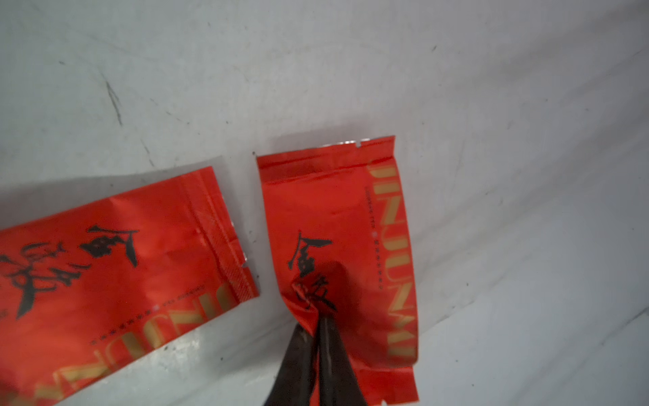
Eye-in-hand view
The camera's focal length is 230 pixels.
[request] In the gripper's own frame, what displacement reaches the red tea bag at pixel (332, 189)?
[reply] 0.005 metres to the right, 0.052 metres up, 0.020 metres forward.
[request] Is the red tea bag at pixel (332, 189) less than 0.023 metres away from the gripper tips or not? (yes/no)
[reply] No.
